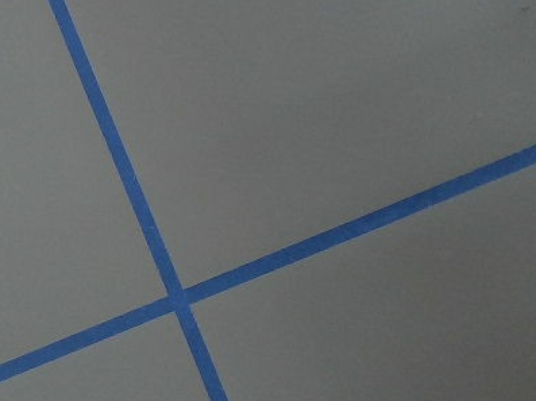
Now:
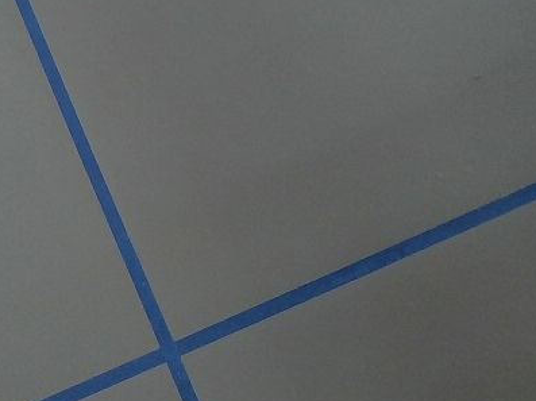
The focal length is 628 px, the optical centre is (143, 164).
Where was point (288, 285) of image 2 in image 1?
[309, 231]
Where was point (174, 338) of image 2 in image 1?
[184, 285]
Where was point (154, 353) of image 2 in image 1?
[161, 300]
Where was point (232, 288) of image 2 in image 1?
[248, 233]
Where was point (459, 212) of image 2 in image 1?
[499, 155]
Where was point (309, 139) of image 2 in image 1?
[337, 73]
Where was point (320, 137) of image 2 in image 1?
[349, 71]
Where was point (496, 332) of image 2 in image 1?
[532, 285]
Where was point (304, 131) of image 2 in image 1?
[332, 65]
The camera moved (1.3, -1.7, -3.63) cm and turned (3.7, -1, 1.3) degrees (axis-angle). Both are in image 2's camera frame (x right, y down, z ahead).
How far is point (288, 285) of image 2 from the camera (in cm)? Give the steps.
Same point in image 1: (309, 231)
Lens distortion: small
With the camera's turn undone = (309, 231) rotated by (-3.7, 1, -1.3) degrees = (324, 269)
Disparity in x = 324 - 288 = 36 px
Pixels from centre = 324 - 143 = 181 px
Depth = (focal length * move right - pixels from centre * move ahead) / disparity = (628 * 1.3 - 181 * (-3.63)) / 36 = (816.4 - (-657.03)) / 36 = 1473.43 / 36 = 40.9 cm
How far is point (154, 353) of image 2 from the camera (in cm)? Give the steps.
Same point in image 1: (161, 300)
Lens distortion: small
With the camera's turn undone = (161, 300) rotated by (-3.7, 1, -1.3) degrees = (176, 343)
Disparity in x = 176 - 154 = 22 px
Pixels from centre = 176 - 143 = 33 px
Depth = (focal length * move right - pixels from centre * move ahead) / disparity = (628 * 1.3 - 33 * (-3.63)) / 22 = (816.4 - (-119.79)) / 22 = 936.19 / 22 = 42.6 cm
